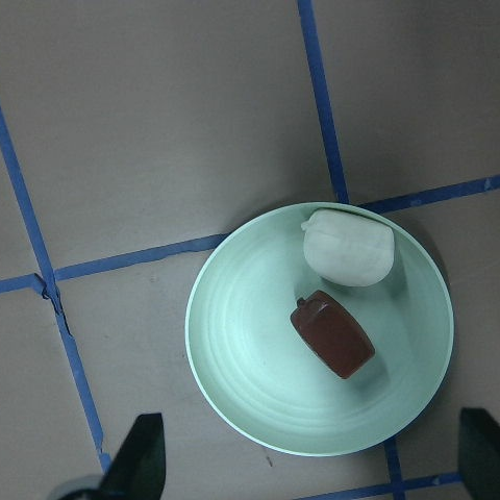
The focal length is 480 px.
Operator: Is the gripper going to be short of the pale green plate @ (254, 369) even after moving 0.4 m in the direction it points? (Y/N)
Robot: N
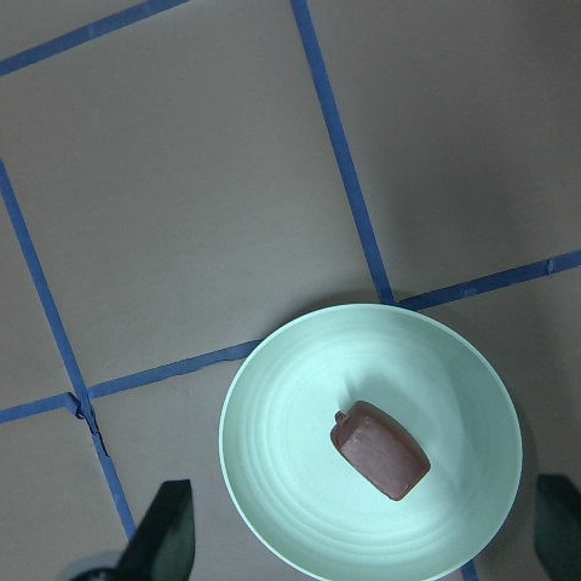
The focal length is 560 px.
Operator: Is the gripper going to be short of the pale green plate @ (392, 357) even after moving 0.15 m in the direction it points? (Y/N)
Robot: Y
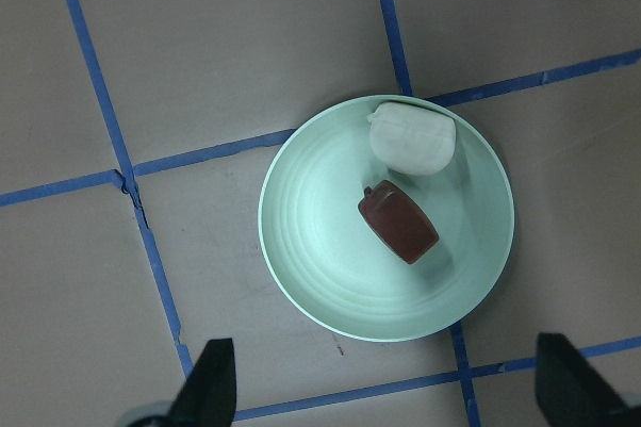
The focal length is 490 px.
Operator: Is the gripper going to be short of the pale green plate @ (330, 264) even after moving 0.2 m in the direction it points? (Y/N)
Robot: Y
